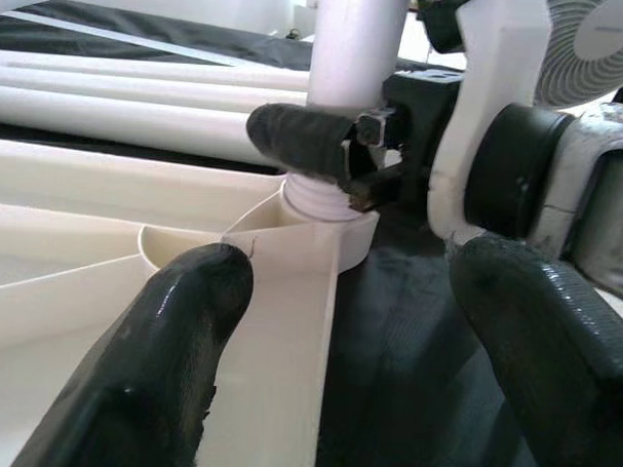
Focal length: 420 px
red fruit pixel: No red fruit visible.
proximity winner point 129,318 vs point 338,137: point 129,318
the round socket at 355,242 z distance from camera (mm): 227
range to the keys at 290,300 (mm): Not found.
